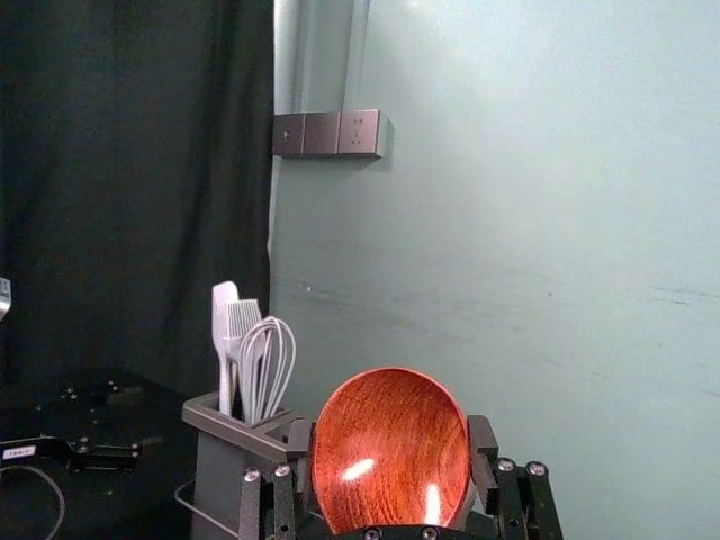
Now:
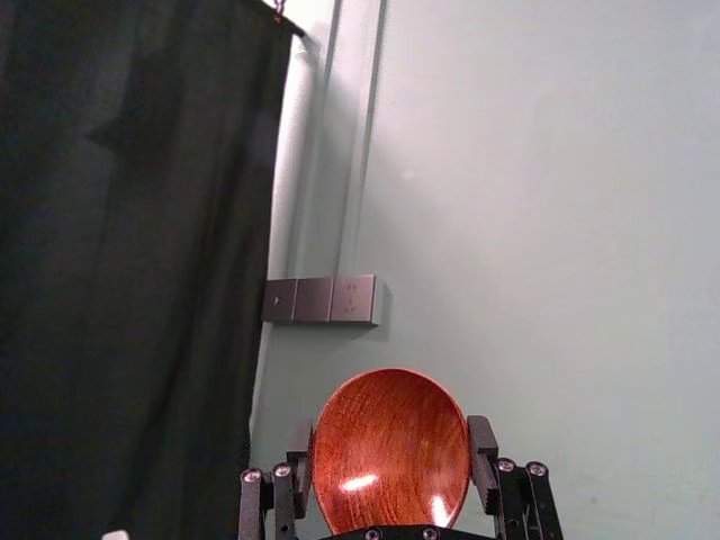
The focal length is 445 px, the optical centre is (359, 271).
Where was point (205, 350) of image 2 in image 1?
[224, 182]
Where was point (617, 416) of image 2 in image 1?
[580, 230]
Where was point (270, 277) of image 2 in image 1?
[277, 111]
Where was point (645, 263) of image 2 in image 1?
[627, 97]
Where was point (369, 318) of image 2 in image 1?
[374, 151]
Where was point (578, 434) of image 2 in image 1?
[547, 245]
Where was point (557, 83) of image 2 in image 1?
out of view
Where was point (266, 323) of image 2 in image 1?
[276, 157]
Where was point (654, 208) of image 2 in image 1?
[647, 41]
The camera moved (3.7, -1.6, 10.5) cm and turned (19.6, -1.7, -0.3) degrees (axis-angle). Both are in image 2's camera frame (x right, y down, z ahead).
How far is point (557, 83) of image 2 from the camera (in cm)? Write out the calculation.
Same point in image 1: out of view, so can't triangulate
Depth: about 75.3 cm
